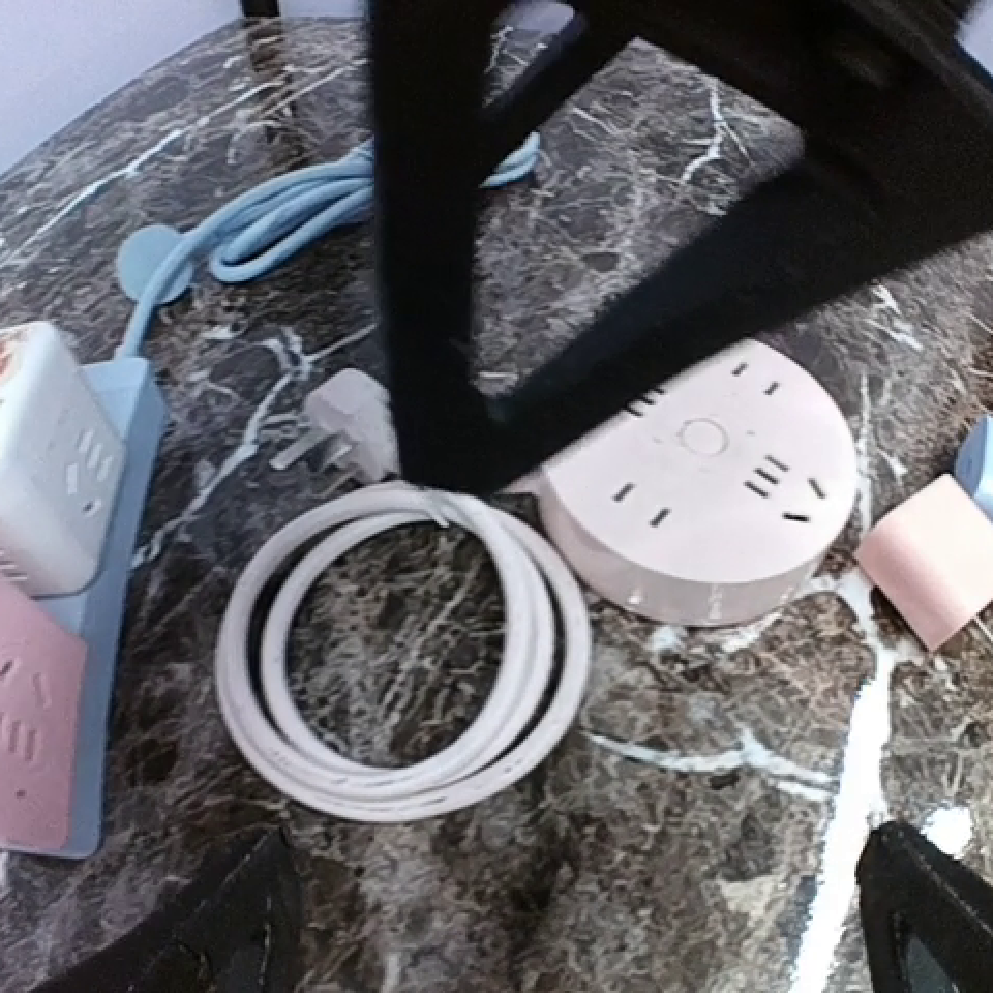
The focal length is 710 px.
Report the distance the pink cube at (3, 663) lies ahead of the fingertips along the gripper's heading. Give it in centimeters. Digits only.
3.3
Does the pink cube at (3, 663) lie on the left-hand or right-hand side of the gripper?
left
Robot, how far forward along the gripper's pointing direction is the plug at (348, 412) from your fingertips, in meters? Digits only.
0.133
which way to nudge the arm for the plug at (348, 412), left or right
left
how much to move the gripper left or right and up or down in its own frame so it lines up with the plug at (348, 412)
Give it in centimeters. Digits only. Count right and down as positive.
(-7.0, -2.8)
